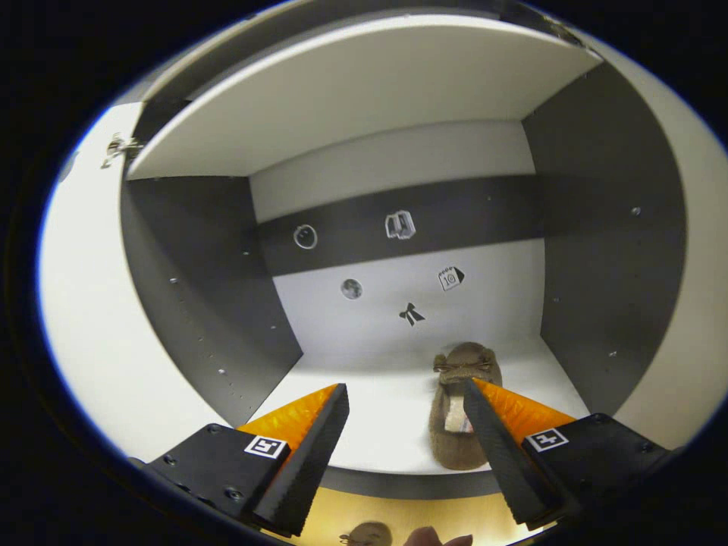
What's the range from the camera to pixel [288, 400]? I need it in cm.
Roughly 35.3cm from the viewpoint.
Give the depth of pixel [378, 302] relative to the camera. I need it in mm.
Somewhere near 429mm.
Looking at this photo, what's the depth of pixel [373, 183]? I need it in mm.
It's 373mm away.
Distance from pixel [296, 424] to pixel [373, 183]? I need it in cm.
My estimate is 37.6cm.
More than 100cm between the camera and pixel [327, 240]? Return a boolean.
False
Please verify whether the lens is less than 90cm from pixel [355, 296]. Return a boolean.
True
